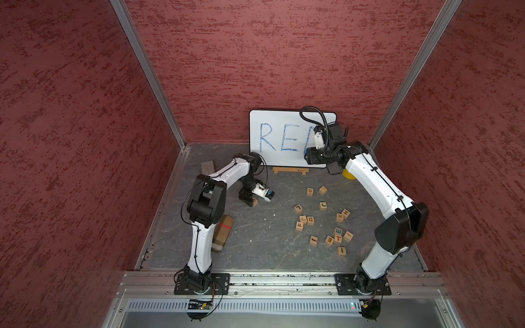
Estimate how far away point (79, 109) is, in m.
0.589
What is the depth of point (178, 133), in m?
1.186
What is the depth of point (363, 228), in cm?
90.1
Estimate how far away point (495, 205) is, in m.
0.592
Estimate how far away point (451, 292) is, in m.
0.728
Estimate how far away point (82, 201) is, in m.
0.599
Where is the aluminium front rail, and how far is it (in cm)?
(132, 284), 77.4 cm
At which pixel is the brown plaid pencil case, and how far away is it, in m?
(221, 237), 0.842 m
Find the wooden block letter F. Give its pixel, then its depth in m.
(299, 226), 0.880 m
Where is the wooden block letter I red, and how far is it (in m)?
(314, 240), 0.840 m
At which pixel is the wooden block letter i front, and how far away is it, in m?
(341, 250), 0.814 m
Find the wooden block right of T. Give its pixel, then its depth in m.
(347, 236), 0.852 m
